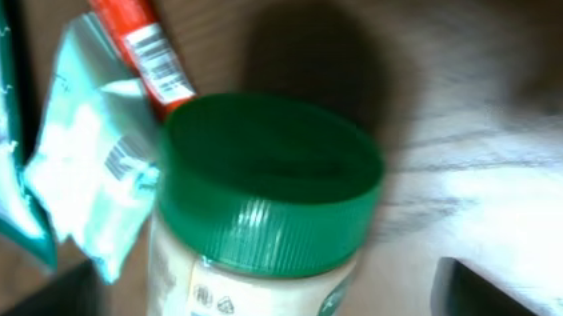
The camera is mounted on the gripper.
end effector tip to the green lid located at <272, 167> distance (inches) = 1
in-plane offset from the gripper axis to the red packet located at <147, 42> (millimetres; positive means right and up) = (-49, 34)
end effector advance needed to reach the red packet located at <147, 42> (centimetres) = 10
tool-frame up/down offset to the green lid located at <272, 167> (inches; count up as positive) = 1
